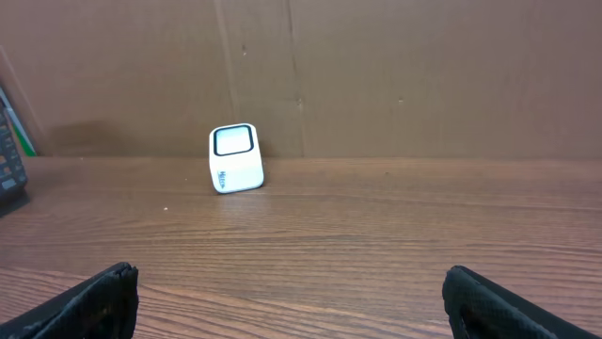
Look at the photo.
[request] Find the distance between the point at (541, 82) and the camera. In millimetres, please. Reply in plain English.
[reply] Roughly 490 millimeters from the viewpoint.
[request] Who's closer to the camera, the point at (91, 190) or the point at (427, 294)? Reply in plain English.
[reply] The point at (427, 294), I think.
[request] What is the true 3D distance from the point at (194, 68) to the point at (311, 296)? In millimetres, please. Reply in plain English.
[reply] Roughly 525 millimeters.
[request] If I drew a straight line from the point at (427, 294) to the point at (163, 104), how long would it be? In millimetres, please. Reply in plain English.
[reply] Approximately 653 millimeters.
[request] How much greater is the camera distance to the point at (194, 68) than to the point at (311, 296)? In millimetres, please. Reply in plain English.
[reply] That's about 321 millimeters.
